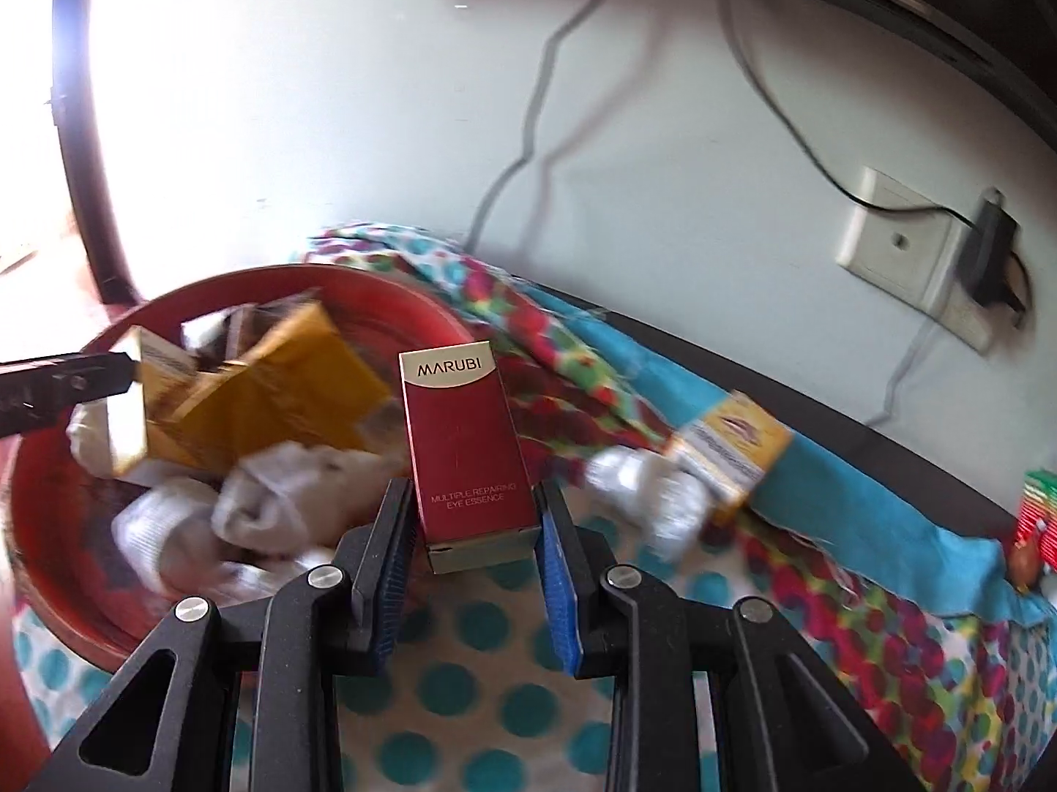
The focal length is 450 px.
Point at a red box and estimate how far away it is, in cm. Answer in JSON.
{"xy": [476, 506], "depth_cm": 10.3}
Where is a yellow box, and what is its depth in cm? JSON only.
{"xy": [732, 443], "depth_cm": 22.4}
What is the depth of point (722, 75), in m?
0.239
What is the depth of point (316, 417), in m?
0.207
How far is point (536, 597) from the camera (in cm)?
19.0
